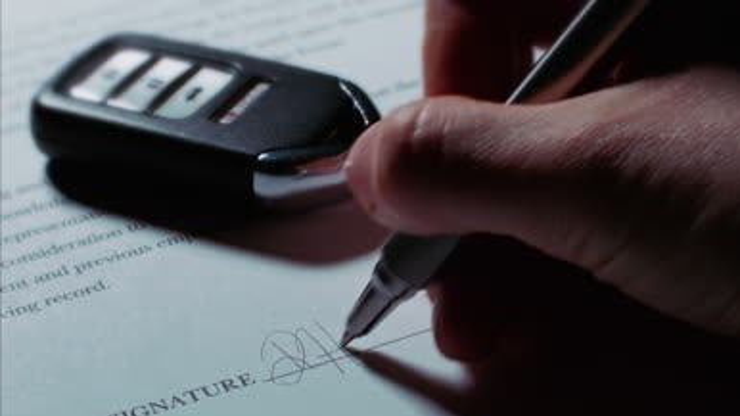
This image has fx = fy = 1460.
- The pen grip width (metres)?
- ~0.009 m
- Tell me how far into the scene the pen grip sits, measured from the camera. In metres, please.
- ~0.254 m
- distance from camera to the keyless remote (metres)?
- ~0.289 m
